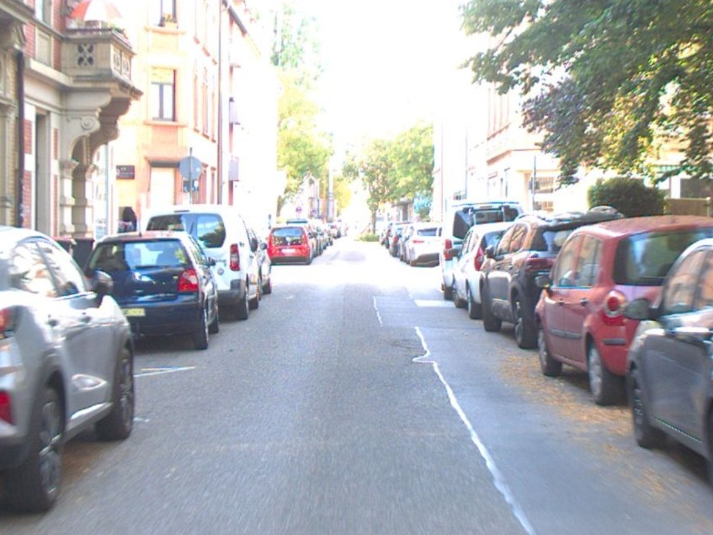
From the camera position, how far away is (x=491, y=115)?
193ft

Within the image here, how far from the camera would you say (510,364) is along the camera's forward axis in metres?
15.4

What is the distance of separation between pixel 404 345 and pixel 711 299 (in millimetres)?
9103

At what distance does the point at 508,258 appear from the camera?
18.6 m

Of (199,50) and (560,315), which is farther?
(199,50)

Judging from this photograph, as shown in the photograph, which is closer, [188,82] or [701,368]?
[701,368]

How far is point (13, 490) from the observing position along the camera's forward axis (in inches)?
292

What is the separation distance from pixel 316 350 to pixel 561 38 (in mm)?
8586

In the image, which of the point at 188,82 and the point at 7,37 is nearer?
the point at 7,37

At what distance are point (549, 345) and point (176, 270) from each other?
4.99 meters

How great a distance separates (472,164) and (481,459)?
5680 cm

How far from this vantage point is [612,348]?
12000 millimetres

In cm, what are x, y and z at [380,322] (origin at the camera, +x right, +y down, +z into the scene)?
(37, 80, 2087)

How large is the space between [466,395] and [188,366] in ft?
13.0

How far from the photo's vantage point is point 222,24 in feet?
203

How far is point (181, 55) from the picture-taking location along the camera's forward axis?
49.7 meters

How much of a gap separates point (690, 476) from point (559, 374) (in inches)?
230

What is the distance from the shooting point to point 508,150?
50453 millimetres

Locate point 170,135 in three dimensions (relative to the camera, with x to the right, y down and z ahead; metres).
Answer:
(-6.79, -4.58, 49.56)

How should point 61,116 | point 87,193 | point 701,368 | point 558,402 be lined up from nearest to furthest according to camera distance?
point 701,368
point 558,402
point 61,116
point 87,193

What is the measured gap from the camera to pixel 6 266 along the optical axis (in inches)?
298

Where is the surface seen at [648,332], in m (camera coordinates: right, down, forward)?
(2.12, 0.45, 9.83)

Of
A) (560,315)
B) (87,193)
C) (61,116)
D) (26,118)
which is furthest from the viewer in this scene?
(87,193)
